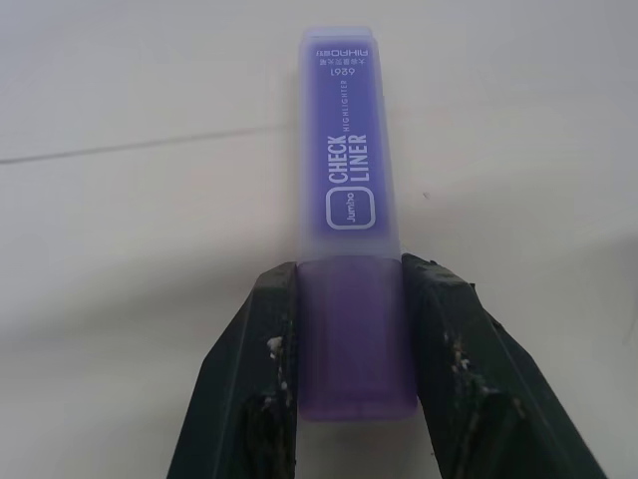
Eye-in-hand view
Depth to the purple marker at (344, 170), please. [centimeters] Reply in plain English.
About 11cm from the camera.
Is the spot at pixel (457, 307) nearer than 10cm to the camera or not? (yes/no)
yes
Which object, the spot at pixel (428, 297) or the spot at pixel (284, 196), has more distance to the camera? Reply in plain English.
The spot at pixel (284, 196) is farther.
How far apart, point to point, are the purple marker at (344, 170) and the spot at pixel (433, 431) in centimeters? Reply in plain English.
Approximately 7cm.
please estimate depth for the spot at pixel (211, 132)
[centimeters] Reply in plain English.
I'd say 13cm.
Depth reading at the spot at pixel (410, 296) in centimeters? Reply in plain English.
I'd estimate 9cm.
